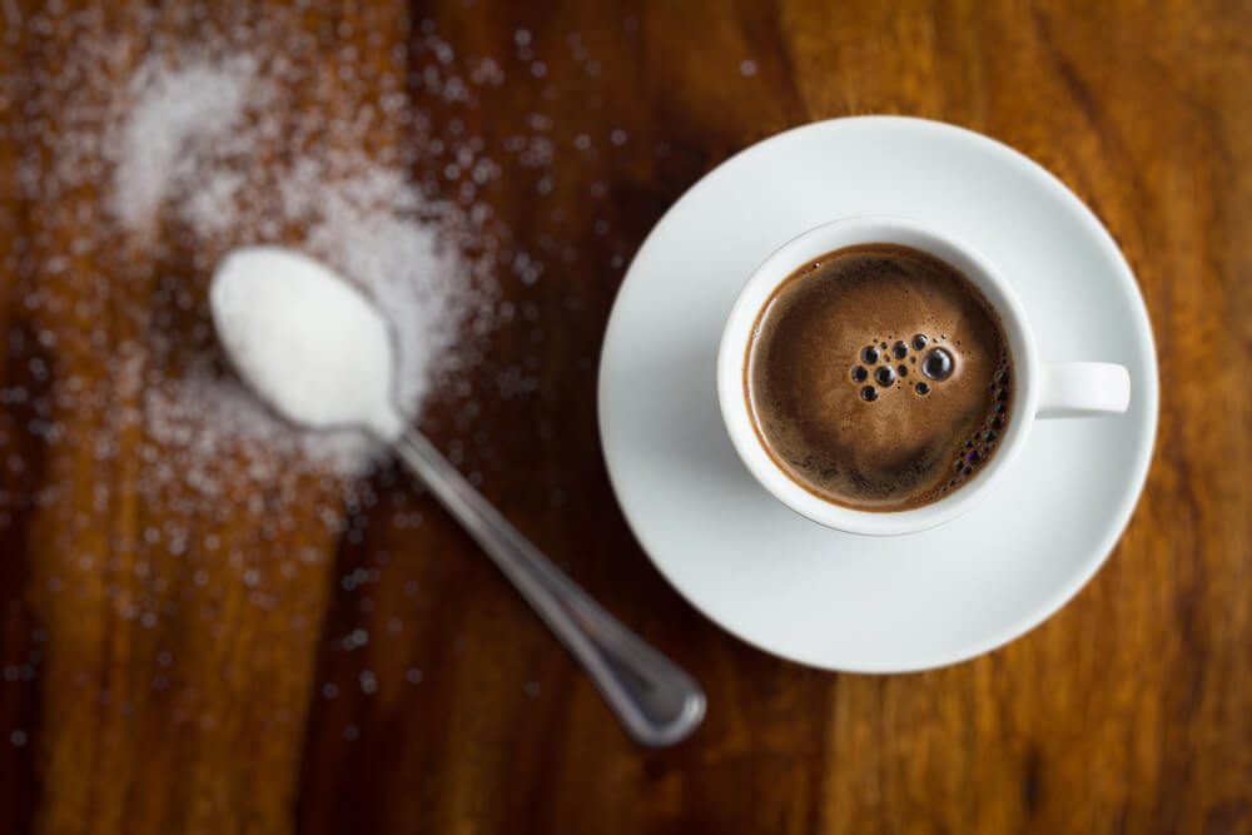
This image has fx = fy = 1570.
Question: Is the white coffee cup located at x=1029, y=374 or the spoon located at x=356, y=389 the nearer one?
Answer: the white coffee cup

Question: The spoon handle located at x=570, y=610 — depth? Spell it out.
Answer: three hundred sixty millimetres

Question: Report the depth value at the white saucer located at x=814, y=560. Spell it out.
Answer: three hundred twenty-seven millimetres

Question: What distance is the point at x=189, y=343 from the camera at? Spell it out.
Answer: three hundred eighty millimetres

